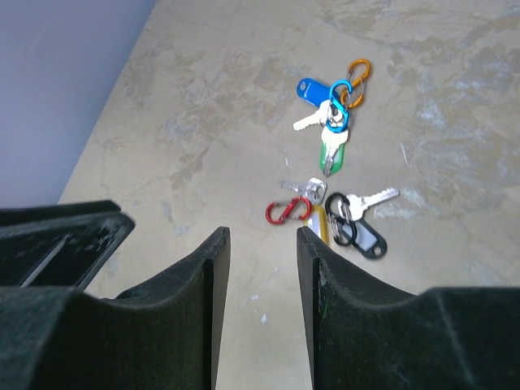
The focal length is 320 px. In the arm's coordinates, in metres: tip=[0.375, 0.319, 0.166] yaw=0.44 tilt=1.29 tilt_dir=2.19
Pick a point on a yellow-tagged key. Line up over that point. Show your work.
Yellow-tagged key: at (317, 221)
Where the gripper would land: (359, 269)
Gap right in the picture ≈ -0.032 m
Gap up in the picture ≈ 0.046 m
Picture right, in the arm's axes = (cos(yaw), sin(yaw)) = (cos(0.44), sin(0.44)) = (0.905, 0.426)
Picture up, in the arm's axes = (-sin(yaw), cos(yaw)) = (-0.426, 0.905)
Move = gap right * picture right + gap up * picture up = -0.032 * (0.905, 0.426) + 0.046 * (-0.426, 0.905) = (-0.049, 0.028) m
Target = tip + move = (0.375, 0.319) + (-0.049, 0.028) = (0.326, 0.347) m
Length of the move = sqrt((-0.049)^2 + 0.028^2) = 0.056 m
Lined up before the move (within 0.02 m)? 0.056 >= 0.02, so no
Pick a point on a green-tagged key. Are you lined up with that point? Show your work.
Green-tagged key: at (333, 141)
Where the gripper would land: (359, 269)
Gap right in the picture ≈ -0.010 m
Gap up in the picture ≈ 0.121 m
Picture right, in the arm's axes = (cos(yaw), sin(yaw)) = (cos(0.44), sin(0.44)) = (0.905, 0.426)
Picture up, in the arm's axes = (-sin(yaw), cos(yaw)) = (-0.426, 0.905)
Move = gap right * picture right + gap up * picture up = -0.010 * (0.905, 0.426) + 0.121 * (-0.426, 0.905) = (-0.061, 0.105) m
Target = tip + move = (0.375, 0.319) + (-0.061, 0.105) = (0.314, 0.424) m
Length of the move = sqrt((-0.061)^2 + 0.105^2) = 0.121 m
Lined up (within 0.02 m)? 0.121 >= 0.02, so no
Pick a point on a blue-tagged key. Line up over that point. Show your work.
Blue-tagged key: at (314, 93)
Where the gripper would land: (359, 269)
Gap right in the picture ≈ -0.021 m
Gap up in the picture ≈ 0.176 m
Picture right, in the arm's axes = (cos(yaw), sin(yaw)) = (cos(0.44), sin(0.44)) = (0.905, 0.426)
Picture up, in the arm's axes = (-sin(yaw), cos(yaw)) = (-0.426, 0.905)
Move = gap right * picture right + gap up * picture up = -0.021 * (0.905, 0.426) + 0.176 * (-0.426, 0.905) = (-0.094, 0.150) m
Target = tip + move = (0.375, 0.319) + (-0.094, 0.150) = (0.281, 0.469) m
Length of the move = sqrt((-0.094)^2 + 0.150^2) = 0.177 m
Lined up before the move (within 0.02 m)? 0.177 >= 0.02, so no
